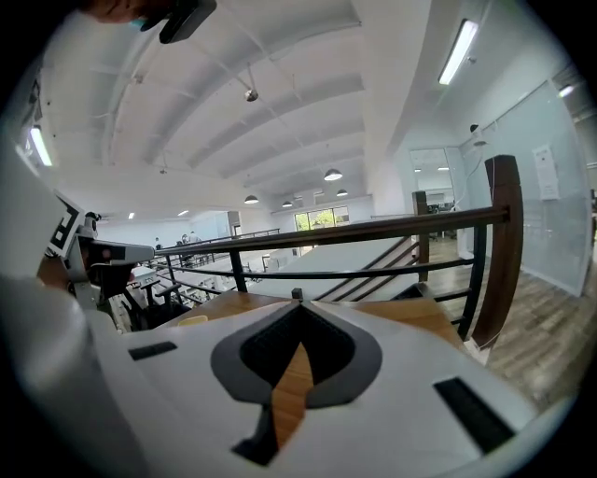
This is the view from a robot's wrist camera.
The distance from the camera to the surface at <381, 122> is 1.97 m.
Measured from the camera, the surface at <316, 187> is 6.02 m away.
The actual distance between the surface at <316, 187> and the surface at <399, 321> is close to 6.16 m.
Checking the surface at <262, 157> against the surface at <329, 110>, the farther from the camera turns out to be the surface at <262, 157>.
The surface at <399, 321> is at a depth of 0.33 m.
